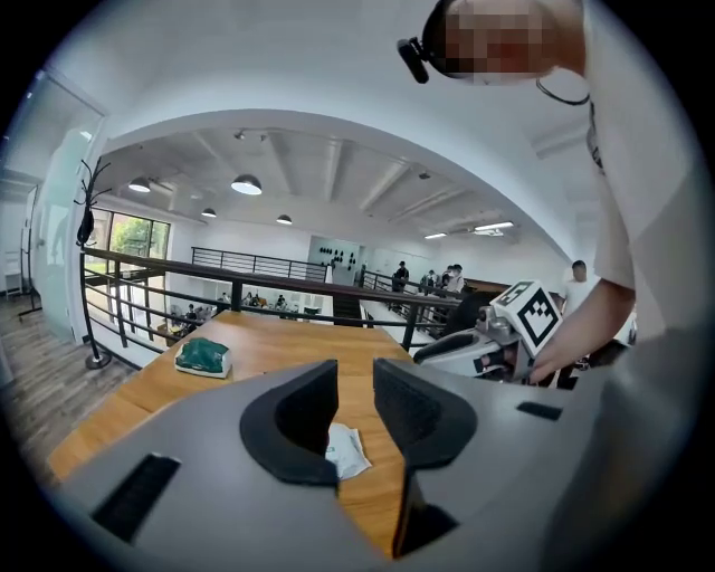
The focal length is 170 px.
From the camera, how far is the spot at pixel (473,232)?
4.88 m.
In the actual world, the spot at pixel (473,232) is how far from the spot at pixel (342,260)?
4.95 m.
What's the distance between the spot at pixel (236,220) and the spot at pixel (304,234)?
2.67 m.
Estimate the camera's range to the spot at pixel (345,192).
5.07 m.
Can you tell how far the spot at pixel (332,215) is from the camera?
5.96 m.
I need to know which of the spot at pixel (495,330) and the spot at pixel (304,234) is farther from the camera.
The spot at pixel (304,234).
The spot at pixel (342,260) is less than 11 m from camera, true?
Yes.
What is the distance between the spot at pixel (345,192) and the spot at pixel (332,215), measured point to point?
1.12 m.
